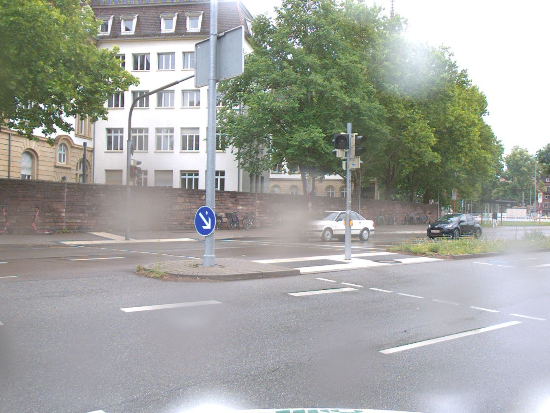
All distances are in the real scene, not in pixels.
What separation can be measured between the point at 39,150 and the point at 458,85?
3314 cm

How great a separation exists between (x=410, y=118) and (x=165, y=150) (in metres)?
20.8

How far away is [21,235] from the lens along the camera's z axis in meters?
23.4

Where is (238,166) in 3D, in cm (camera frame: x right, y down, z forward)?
(-305, -320, 4658)

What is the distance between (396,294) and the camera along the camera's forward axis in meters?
9.56

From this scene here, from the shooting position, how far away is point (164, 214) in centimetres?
3048

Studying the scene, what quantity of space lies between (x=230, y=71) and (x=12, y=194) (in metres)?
16.9

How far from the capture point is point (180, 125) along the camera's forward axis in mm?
47760

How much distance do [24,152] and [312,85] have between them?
21476mm

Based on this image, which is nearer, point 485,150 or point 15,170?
point 15,170

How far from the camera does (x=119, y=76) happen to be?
931 inches

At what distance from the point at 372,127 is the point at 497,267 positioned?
24373mm

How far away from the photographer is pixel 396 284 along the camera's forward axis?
1078 cm

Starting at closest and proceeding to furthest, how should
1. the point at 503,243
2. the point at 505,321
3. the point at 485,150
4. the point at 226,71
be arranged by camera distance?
the point at 505,321 < the point at 226,71 < the point at 503,243 < the point at 485,150

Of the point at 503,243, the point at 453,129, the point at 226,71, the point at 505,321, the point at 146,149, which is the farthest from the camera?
the point at 146,149

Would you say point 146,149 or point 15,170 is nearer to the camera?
point 15,170

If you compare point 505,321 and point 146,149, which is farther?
point 146,149

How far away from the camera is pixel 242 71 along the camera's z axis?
1125cm

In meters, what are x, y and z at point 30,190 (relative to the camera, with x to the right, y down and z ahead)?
(-10.87, -0.67, 24.95)

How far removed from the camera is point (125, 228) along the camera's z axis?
1128 inches

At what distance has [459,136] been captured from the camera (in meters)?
44.1

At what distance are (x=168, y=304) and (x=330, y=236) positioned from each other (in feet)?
57.6

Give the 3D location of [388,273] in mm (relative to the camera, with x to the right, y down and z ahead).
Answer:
(2497, 1403, 12136)
